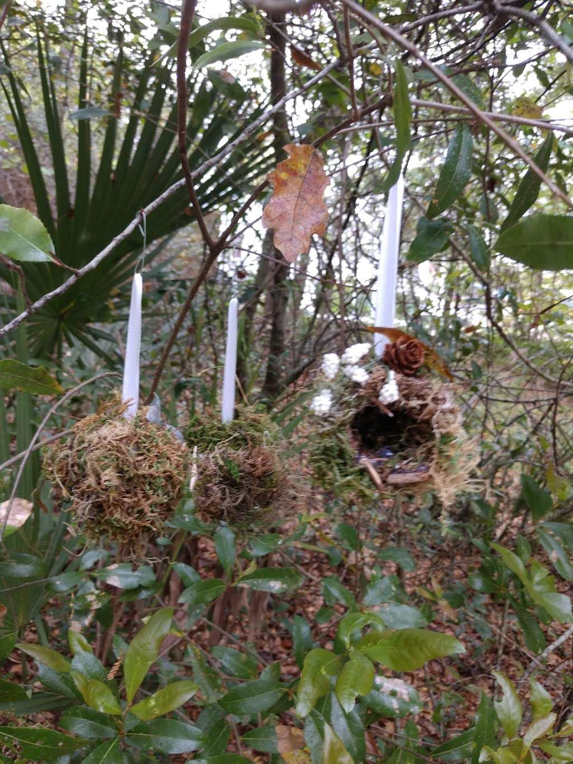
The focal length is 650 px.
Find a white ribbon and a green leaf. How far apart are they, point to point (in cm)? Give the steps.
White ribbon: pixel (389, 265), depth ≈ 47.8 cm
Green leaf: pixel (400, 125), depth ≈ 38.8 cm
Gap in the image plane ≈ 6.9 cm
Depth gap = 47.8 - 38.8 = 9.0 cm
Distance = sqrt(gap in the image plane^2 + depth gap^2) = sqrt(6.9^2 + 9.0^2) = 11.3 cm
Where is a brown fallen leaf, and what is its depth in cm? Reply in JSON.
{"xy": [296, 200], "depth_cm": 44.0}
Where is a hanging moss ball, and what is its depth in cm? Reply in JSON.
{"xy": [118, 477], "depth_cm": 45.0}
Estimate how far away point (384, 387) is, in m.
0.48
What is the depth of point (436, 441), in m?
0.49
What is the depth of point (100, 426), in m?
0.47
